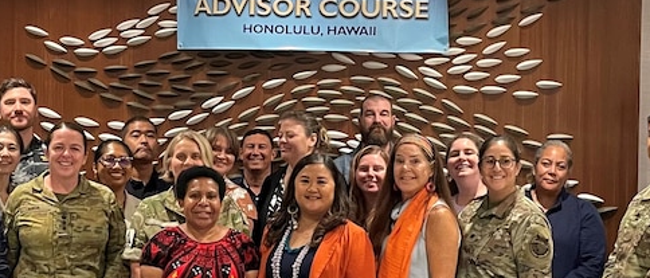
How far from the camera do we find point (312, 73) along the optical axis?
645 centimetres

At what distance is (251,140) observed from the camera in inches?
200

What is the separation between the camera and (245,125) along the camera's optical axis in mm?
6444

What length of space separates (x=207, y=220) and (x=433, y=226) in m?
0.82

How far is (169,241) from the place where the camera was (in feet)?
13.3

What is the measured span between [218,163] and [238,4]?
5.74ft

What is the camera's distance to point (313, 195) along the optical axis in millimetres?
3950

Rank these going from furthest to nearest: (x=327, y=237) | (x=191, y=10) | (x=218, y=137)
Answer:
(x=191, y=10)
(x=218, y=137)
(x=327, y=237)

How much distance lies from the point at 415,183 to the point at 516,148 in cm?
42

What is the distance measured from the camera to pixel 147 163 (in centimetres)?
520

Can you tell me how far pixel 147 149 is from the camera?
5.20 meters

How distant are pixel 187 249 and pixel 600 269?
2.12m

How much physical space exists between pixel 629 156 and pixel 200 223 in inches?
131

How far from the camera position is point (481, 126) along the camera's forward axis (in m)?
6.50

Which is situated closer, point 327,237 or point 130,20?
point 327,237

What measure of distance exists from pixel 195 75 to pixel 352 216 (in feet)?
8.40

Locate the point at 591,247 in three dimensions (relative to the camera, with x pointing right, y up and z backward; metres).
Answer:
(1.23, -0.50, -5.19)

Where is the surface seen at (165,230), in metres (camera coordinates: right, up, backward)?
(-0.60, -0.34, -4.10)

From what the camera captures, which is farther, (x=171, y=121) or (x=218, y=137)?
(x=171, y=121)

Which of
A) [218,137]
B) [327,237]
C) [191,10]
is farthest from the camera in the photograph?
[191,10]

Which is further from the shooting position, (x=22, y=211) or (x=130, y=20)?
(x=130, y=20)

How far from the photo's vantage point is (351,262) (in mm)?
3891

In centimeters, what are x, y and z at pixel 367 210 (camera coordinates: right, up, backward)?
(16, -28, -430)
